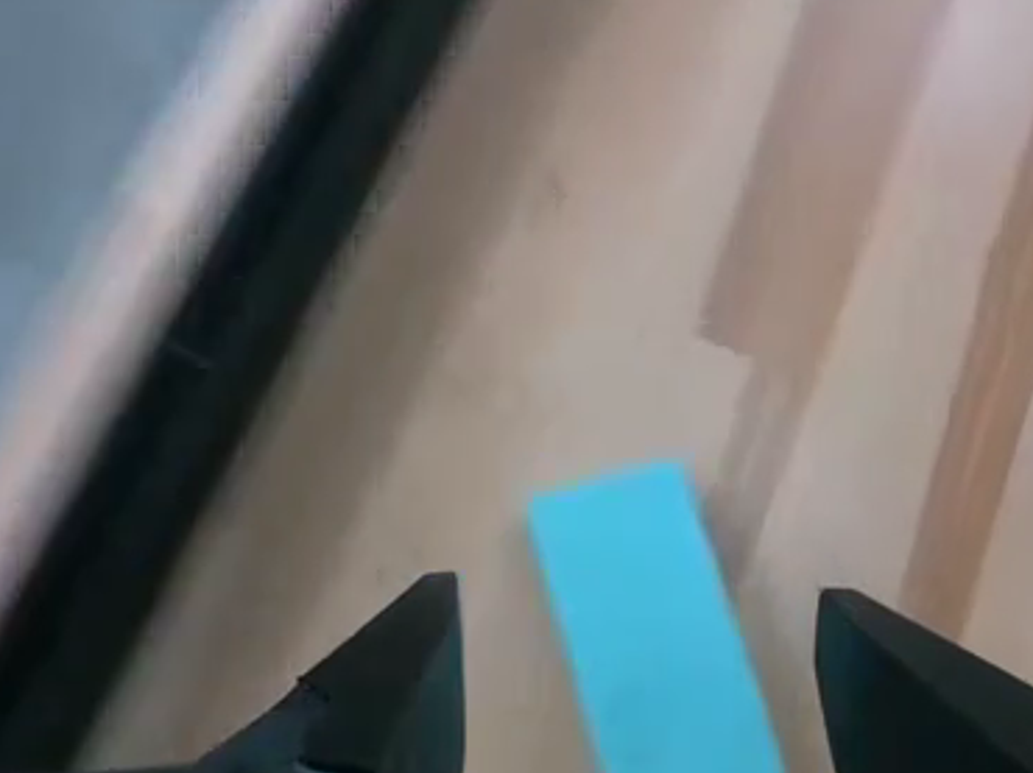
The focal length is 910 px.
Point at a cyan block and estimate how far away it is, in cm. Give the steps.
Location: (671, 701)
Opposite edges: (572, 672), (731, 619)
Size in the image = sqrt((731 - 572)^2 + (672 - 619)^2) = 168 px
Physical size: about 2.9 cm
Distance from the camera = focal length * physical size / size in the image = 910 * 2.9 / 168 = 15.7 cm
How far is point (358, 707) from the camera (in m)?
0.071
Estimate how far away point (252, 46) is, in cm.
18.5
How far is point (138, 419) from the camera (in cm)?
16.1
